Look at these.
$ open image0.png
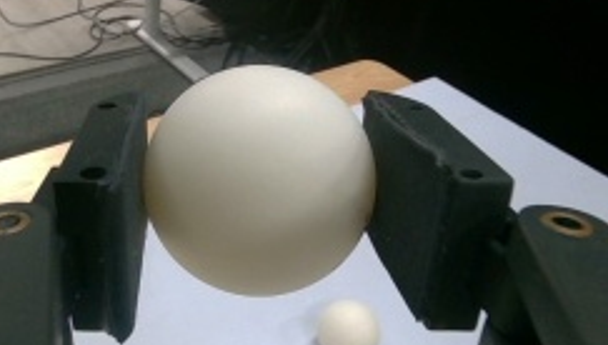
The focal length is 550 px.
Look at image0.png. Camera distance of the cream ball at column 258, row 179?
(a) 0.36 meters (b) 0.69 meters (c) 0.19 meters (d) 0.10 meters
(d) 0.10 meters
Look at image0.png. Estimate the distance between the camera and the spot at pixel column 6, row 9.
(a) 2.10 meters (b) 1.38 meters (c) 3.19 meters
(a) 2.10 meters
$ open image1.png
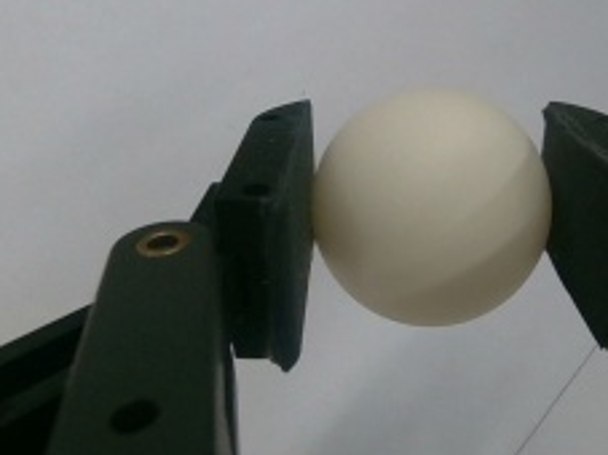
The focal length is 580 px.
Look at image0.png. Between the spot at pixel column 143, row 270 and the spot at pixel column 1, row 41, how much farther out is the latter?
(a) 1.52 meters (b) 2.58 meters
(a) 1.52 meters
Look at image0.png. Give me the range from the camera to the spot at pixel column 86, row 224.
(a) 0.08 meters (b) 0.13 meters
(a) 0.08 meters
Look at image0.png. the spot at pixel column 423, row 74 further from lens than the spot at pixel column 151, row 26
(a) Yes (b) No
(b) No
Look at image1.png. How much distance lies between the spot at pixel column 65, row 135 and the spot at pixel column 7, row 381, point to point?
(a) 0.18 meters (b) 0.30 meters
(a) 0.18 meters
